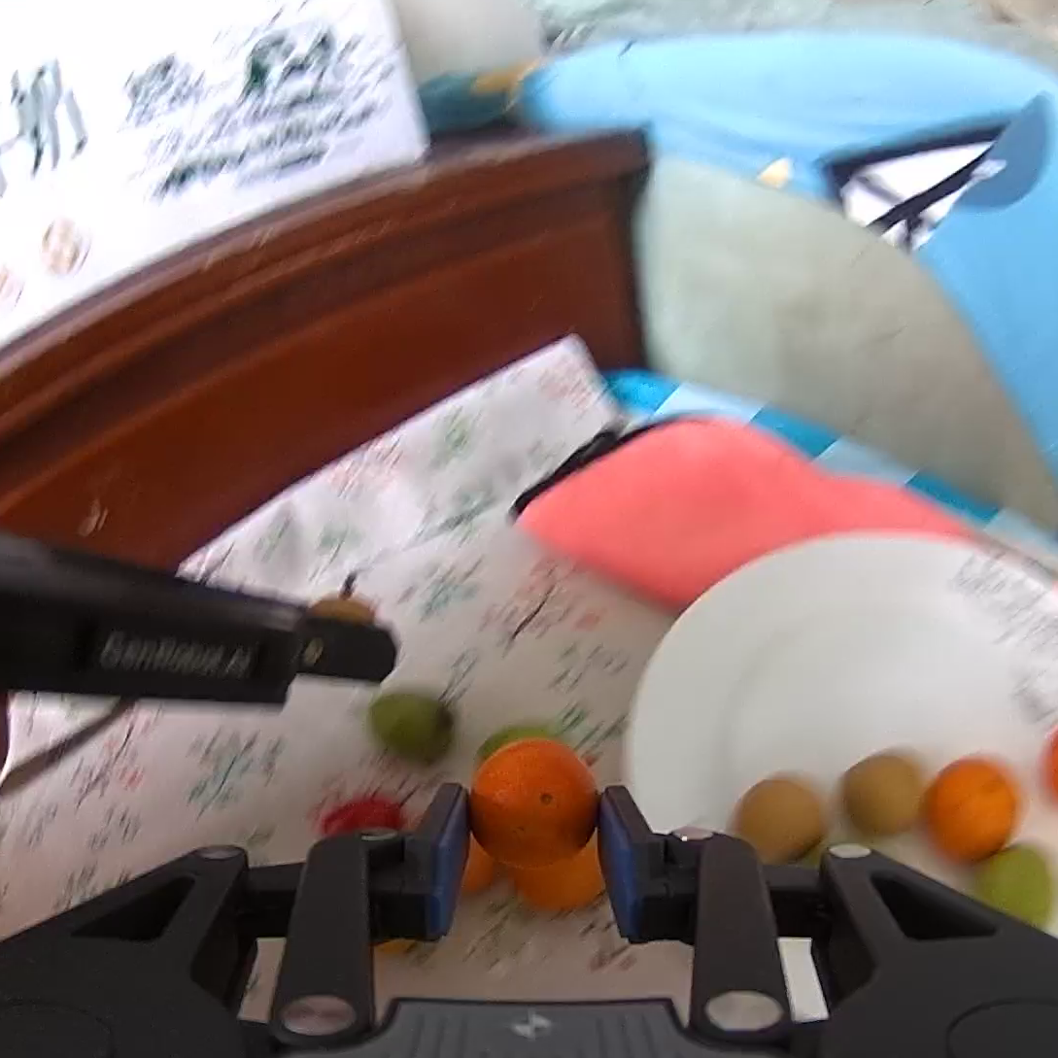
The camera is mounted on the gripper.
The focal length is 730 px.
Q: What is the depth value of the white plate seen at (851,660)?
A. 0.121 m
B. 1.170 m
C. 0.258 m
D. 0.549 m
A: C
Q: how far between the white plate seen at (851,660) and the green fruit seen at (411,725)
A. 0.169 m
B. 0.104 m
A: A
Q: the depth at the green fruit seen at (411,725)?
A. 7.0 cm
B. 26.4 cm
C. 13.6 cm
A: B
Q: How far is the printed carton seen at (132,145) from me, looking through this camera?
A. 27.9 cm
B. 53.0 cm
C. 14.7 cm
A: A
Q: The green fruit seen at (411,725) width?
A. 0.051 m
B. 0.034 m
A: B
